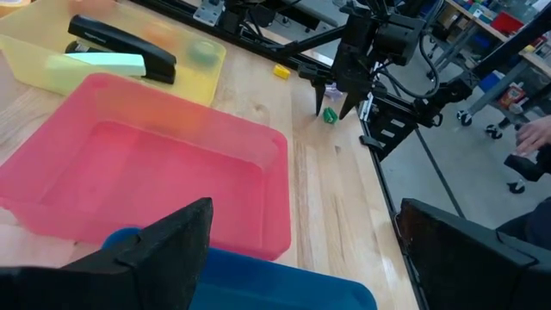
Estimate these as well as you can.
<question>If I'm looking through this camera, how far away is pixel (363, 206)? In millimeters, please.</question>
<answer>474</answer>
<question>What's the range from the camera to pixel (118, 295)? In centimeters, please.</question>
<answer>5.5</answer>
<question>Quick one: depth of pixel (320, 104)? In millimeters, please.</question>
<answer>590</answer>
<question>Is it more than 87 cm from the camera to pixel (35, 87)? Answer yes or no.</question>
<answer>no</answer>
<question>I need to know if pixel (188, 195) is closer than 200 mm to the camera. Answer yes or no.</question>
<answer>no</answer>
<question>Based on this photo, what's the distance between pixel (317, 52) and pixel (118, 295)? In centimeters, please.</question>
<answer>86.0</answer>
